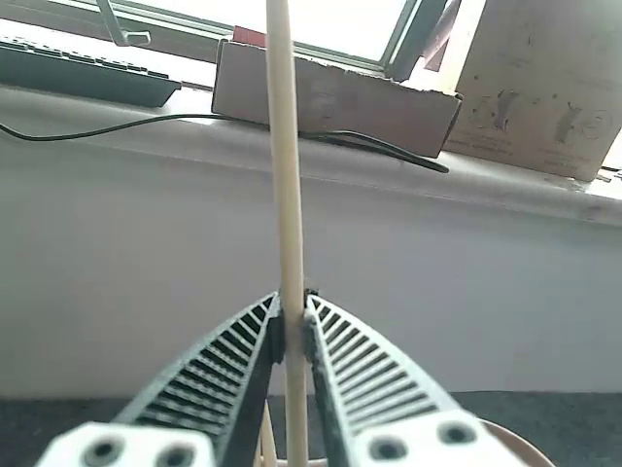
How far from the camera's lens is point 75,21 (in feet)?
1.824

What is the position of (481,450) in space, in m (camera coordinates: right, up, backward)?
(0.026, -0.033, -0.069)

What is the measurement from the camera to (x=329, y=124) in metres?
0.336

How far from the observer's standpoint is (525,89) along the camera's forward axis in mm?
439

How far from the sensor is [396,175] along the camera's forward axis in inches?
14.50

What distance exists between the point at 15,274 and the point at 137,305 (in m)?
0.097

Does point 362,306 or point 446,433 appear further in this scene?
point 362,306

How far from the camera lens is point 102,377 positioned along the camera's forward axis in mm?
410

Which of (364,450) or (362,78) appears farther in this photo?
(362,78)

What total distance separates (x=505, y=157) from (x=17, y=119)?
0.435m

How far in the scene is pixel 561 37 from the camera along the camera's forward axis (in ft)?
1.381

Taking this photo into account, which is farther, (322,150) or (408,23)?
(408,23)

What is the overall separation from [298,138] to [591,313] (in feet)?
1.421

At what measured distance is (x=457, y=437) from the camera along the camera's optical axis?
2.89 inches

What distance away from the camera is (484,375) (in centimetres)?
53.5

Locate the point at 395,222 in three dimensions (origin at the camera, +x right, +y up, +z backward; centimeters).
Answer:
(8.0, 1.3, -41.8)

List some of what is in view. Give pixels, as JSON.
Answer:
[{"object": "chopstick", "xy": [283, 146]}]

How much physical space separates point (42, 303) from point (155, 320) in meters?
0.092
